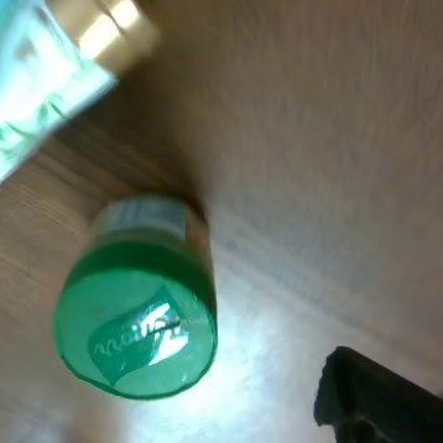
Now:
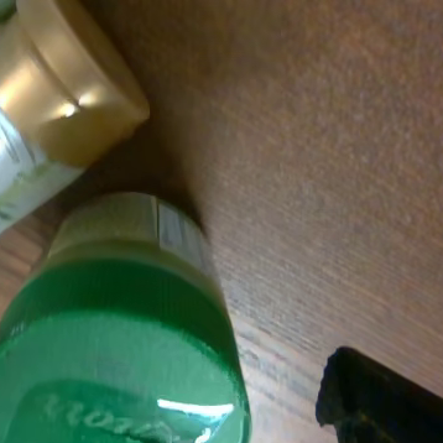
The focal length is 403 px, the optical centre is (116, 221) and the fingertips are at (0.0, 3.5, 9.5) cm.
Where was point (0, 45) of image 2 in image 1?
out of view
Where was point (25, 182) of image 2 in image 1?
[73, 80]
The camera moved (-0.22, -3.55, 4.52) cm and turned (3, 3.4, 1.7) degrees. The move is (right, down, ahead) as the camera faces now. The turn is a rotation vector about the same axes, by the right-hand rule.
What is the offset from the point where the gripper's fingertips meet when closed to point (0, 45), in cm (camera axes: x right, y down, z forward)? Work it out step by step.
In image 1: out of view, so can't triangulate
Estimated depth ≈ 10.3 cm
Right of the camera = (x - centre x) × depth / focal length = (0 - 116) × 10.3 / 403 = -3.0 cm
Down from the camera = (y - centre y) × depth / focal length = (45 - 221) × 10.3 / 403 = -4.5 cm
From the fingertips = (right, down, depth) - fingertips = (-3.0, -4.5, 10.3) - (0.0, 3.5, 9.5) = (-3.0, -8.0, 0.8) cm
Between the fingers? no
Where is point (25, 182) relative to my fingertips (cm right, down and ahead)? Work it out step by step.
In image 1: (73, 80)
Lens distortion: small
Corrected for the turn = (73, 80) rotated by (-3, -3.4, -1.7) degrees = (46, 104)
Shift in y = 104 - 182 = -78 px
Pixels from centre = 104 - 221 = -117 px
Depth = (focal length × move down - pixels from centre × move ahead) / shift = (403 × (-3.55) - (-117) × 4.52) / (-78) = (-1430.65 - (-528.84)) / (-78) = -901.81 / (-78) = 11.6 cm
Right of the camera = (x - centre x) × depth / focal length = (25 - 116) × 11.6 / 403 = -2.6 cm
Down from the camera = (y - centre y) × depth / focal length = (182 - 221) × 11.6 / 403 = -1.1 cm
From the fingertips = (right, down, depth) - fingertips = (-2.6, -1.1, 11.6) - (0.0, 3.5, 9.5) = (-2.6, -4.6, 2.1) cm
Between the fingers? no
